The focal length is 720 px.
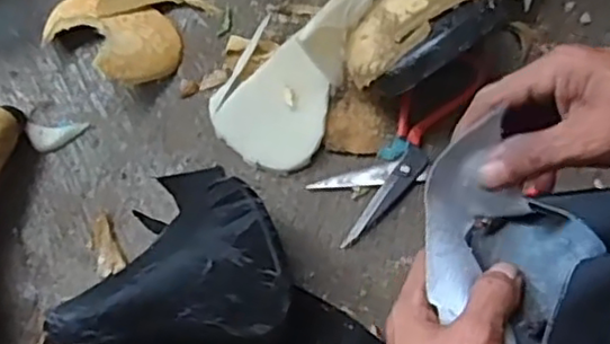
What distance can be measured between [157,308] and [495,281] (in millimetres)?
284

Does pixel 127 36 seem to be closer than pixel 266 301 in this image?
No

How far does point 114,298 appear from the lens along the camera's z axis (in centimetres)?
56.7

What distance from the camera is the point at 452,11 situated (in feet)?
1.838

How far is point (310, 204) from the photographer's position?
630 millimetres

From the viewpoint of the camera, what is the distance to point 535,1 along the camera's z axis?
65.6cm

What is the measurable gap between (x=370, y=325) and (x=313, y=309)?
50 millimetres

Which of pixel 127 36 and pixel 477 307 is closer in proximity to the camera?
pixel 477 307

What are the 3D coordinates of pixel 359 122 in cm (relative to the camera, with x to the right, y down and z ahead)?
(4.9, -4.4, 63.8)

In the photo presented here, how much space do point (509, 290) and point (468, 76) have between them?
0.989 ft

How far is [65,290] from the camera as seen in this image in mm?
622

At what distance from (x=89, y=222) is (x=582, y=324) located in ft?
1.434

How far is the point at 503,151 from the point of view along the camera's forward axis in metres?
0.391

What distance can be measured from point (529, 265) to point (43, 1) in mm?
508

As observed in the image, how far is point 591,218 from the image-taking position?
0.343 metres

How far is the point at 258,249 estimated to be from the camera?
552 millimetres

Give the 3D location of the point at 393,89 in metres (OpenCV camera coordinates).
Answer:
(0.071, -0.066, 0.577)

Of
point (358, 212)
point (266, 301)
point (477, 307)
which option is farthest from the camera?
point (358, 212)

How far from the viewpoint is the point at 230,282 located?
557 millimetres

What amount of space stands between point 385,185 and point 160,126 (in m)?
0.210

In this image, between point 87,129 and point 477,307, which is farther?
point 87,129

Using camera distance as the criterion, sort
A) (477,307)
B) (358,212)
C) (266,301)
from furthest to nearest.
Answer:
(358,212) → (266,301) → (477,307)

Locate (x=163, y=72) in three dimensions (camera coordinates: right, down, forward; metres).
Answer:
(-0.127, -0.089, 0.646)
